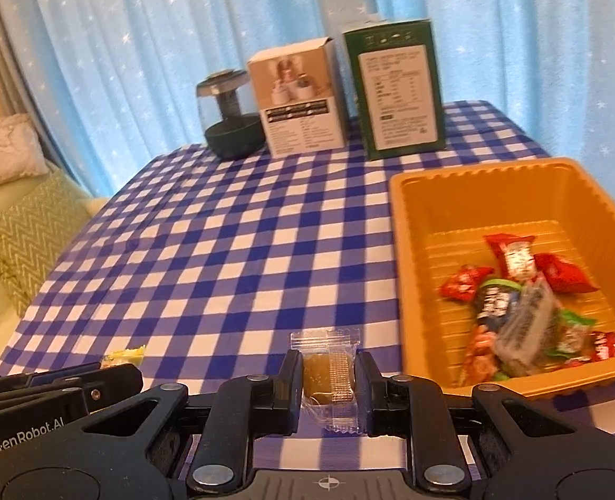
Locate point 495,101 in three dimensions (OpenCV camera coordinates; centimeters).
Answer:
(41.3, -33.6, 76.6)

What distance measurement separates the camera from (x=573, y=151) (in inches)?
30.07

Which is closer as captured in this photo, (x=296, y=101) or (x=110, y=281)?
(x=110, y=281)

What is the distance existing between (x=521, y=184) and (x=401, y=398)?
367 millimetres

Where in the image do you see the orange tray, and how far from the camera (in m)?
(561, 186), 0.364 m

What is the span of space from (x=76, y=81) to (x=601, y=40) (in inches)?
61.71

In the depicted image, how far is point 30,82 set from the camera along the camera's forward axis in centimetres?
117.5

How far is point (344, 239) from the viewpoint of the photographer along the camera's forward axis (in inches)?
17.62

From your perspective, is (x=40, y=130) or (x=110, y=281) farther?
(x=40, y=130)

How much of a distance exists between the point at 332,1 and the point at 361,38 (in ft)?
0.985

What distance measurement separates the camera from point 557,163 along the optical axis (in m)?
0.361

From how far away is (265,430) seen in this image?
0.089 m

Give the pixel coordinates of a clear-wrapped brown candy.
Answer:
(329, 379)

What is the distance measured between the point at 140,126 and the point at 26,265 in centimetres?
60.6

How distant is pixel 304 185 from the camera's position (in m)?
0.578

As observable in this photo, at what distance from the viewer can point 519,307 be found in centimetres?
27.1

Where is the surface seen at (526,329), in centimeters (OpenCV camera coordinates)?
(15.6, 5.6, 24.9)

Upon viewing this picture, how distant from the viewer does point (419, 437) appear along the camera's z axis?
0.066 m

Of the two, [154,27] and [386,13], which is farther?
[154,27]
